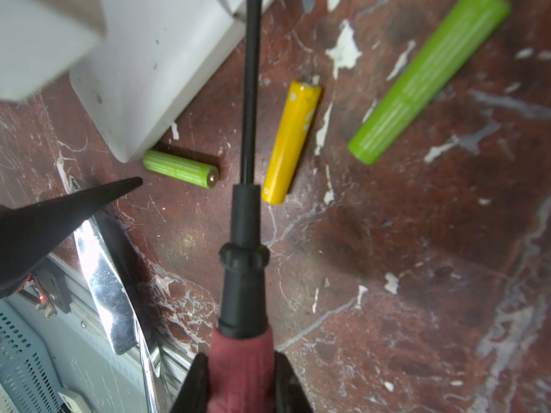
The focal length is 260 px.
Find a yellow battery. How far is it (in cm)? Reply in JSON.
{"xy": [302, 100], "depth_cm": 8.6}
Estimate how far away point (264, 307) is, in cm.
7.6
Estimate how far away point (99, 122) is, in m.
0.138
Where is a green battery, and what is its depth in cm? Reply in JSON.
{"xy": [180, 168], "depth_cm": 12.8}
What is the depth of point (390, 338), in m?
0.114
